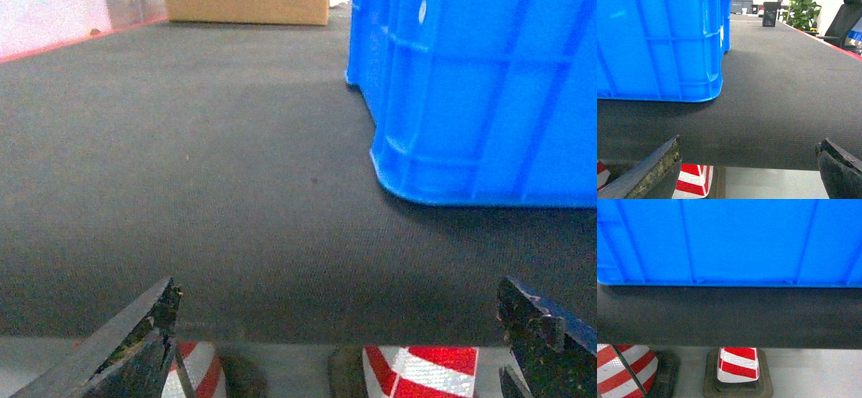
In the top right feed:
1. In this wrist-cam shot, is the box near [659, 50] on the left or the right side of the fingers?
Left
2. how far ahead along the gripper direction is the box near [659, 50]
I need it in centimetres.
11.6 centimetres
